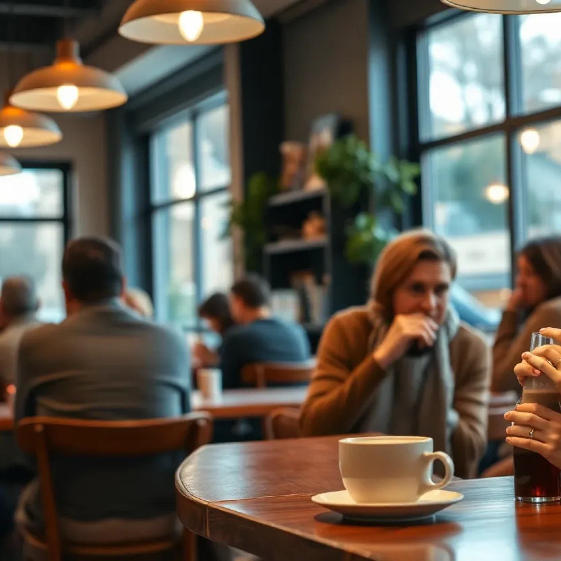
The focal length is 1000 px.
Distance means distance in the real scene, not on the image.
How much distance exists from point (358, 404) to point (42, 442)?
0.79 metres

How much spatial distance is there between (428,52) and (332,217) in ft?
3.92

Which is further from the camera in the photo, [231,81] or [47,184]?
[47,184]

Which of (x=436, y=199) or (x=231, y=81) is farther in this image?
(x=231, y=81)

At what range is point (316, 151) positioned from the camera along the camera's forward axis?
21.2 ft

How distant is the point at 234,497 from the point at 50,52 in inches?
377

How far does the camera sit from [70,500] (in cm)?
264

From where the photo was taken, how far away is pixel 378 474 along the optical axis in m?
1.13

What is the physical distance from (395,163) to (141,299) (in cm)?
199

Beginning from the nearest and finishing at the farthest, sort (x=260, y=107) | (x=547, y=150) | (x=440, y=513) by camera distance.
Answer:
(x=440, y=513), (x=547, y=150), (x=260, y=107)

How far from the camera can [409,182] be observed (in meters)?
6.05

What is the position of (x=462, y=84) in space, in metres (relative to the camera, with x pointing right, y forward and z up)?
(1.08, 5.93, 1.16)

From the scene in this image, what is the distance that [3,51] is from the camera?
10117mm

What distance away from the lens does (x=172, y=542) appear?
106 inches

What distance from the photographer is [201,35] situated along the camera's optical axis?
2869 mm

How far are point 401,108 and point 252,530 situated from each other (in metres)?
5.46

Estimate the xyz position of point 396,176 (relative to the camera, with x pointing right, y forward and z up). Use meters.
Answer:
(0.70, 6.02, 0.62)

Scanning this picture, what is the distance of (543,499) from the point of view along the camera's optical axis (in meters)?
1.29

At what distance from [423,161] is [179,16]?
12.3 feet

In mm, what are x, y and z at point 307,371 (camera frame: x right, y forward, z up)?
(120, 4422, -401)

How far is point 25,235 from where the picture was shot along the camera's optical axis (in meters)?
10.6

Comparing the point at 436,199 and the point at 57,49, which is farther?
the point at 436,199

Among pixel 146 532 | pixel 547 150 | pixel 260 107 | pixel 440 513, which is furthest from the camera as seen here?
pixel 260 107
